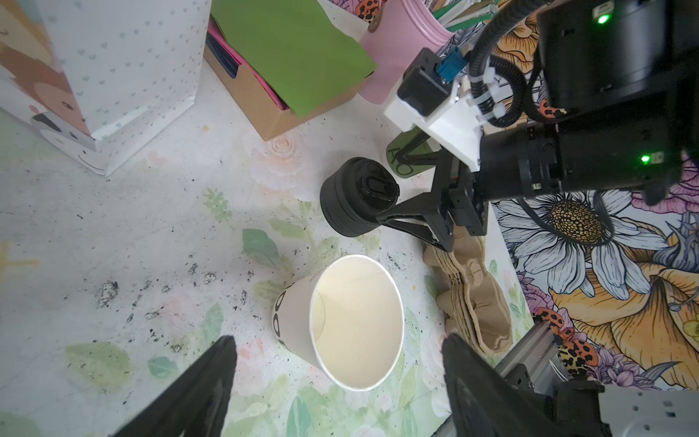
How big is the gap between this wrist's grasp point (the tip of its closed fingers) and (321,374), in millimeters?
206

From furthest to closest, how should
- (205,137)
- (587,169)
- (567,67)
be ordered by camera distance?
(205,137) → (587,169) → (567,67)

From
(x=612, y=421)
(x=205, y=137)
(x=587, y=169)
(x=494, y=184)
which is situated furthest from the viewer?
(x=612, y=421)

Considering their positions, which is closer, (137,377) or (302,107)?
(137,377)

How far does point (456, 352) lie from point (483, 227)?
164 millimetres

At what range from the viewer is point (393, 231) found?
0.40 metres

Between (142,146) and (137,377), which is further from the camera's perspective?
(142,146)

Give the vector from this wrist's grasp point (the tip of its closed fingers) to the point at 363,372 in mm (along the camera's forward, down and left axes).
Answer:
(93, 65, -18)

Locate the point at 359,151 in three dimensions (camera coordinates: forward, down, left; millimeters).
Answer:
(405, -91, -31)

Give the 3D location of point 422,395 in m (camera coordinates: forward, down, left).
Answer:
(0.333, 0.235, -0.111)

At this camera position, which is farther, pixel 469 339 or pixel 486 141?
pixel 469 339

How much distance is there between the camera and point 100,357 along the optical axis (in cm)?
17.8

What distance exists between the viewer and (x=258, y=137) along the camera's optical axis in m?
0.31

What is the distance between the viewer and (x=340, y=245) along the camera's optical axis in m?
0.33

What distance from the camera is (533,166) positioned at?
0.19 m

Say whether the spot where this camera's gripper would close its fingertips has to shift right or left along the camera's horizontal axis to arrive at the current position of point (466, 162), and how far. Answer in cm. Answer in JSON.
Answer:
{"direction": "right", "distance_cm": 10.6}

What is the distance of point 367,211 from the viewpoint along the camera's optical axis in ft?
0.98

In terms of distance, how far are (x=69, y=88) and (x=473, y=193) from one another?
274 millimetres

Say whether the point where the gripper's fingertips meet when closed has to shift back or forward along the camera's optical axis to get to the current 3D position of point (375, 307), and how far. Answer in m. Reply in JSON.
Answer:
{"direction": "forward", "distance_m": 0.129}

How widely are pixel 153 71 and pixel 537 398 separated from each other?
1.927 ft

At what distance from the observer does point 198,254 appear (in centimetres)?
23.2

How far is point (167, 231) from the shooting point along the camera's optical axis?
223mm

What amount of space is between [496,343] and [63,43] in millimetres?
496

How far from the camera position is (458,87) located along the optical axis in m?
0.17

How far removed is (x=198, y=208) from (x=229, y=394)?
0.635 feet

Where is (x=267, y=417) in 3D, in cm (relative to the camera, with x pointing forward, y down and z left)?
(22.4, 17.8, 6.7)

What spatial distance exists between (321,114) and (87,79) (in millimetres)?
279
